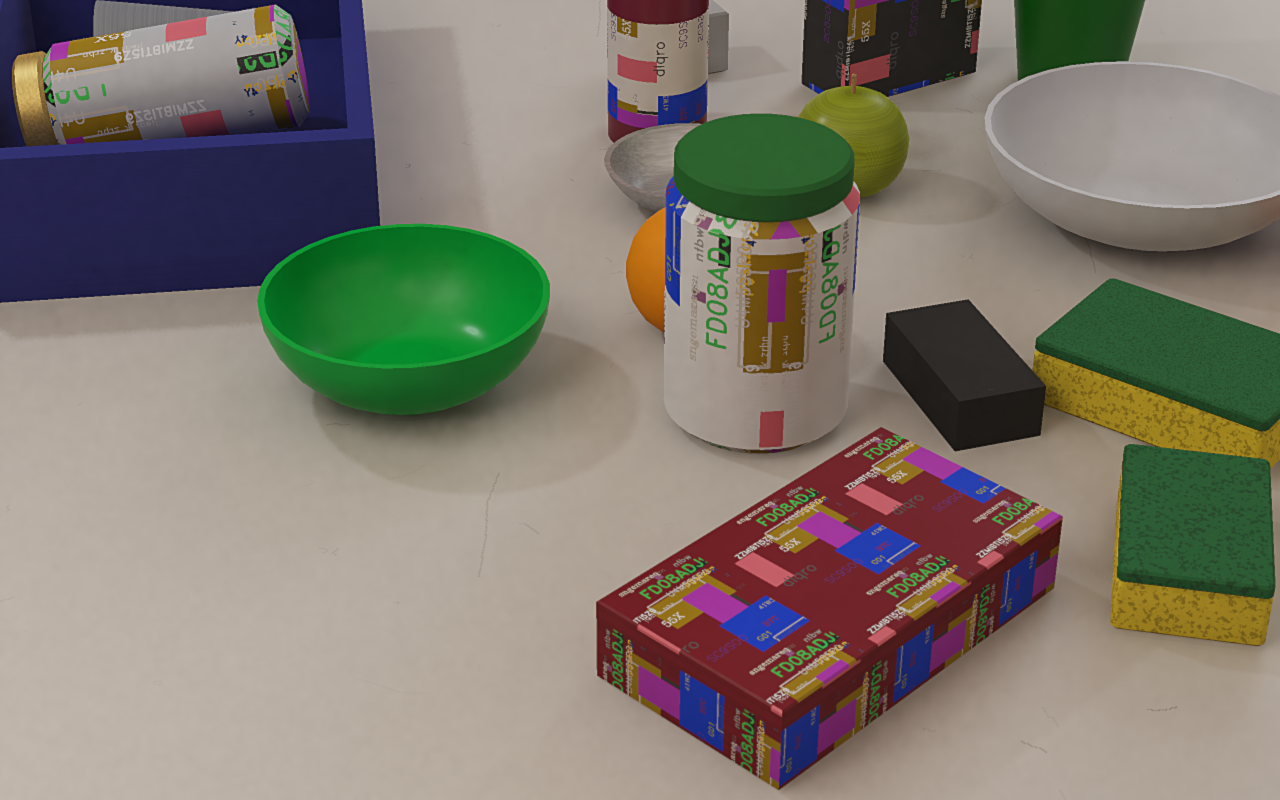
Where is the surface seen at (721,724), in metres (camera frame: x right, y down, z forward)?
(0.029, 0.115, 0.811)

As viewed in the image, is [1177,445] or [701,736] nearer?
[701,736]

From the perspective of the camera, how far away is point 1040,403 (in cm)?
98.6

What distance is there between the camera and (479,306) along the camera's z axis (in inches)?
41.66

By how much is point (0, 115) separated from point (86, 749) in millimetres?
463

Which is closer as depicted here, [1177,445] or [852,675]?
[852,675]

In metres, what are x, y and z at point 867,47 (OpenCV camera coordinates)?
(0.125, -0.194, 1.262)

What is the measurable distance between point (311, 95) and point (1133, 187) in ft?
1.487

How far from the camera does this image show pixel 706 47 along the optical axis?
1.215 metres

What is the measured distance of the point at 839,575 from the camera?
2.788 feet

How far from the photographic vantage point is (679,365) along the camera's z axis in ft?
3.198

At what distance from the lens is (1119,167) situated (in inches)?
47.42

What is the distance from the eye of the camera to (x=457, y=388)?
0.973m

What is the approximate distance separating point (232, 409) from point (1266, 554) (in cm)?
44.4

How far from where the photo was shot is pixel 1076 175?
47.10 inches

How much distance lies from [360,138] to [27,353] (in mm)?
182

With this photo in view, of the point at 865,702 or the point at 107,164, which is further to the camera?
the point at 107,164
